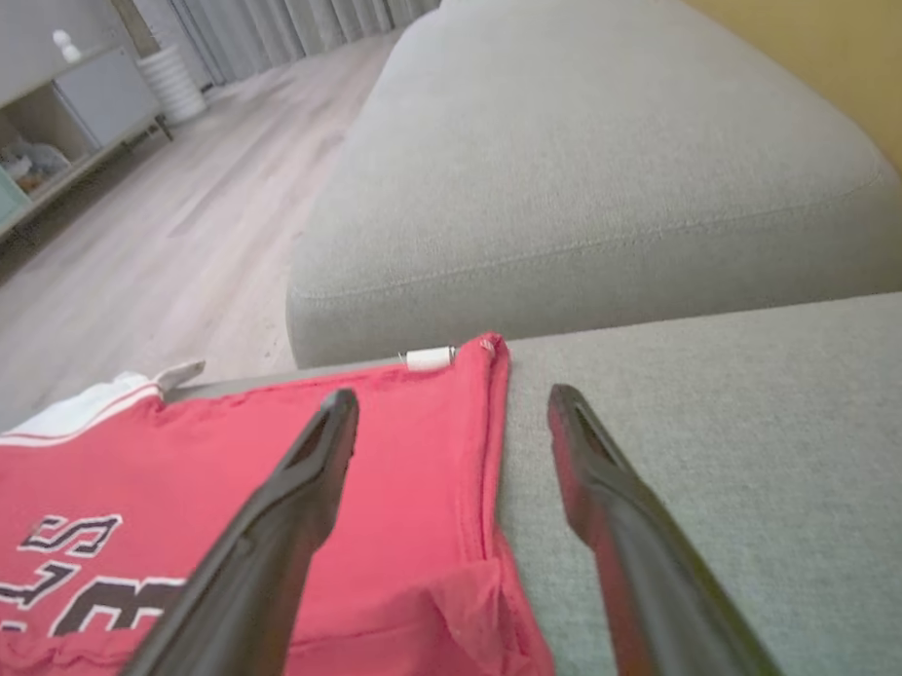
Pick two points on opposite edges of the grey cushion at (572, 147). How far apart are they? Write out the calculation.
True size ≈ 50.2 cm
Opposite edges: (329, 180), (839, 113)
Size in pixels = √((839 − 329)² + (180 − 113)²) = 514 px
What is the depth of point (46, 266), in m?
1.76
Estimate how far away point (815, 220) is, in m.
0.35
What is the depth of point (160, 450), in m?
0.28
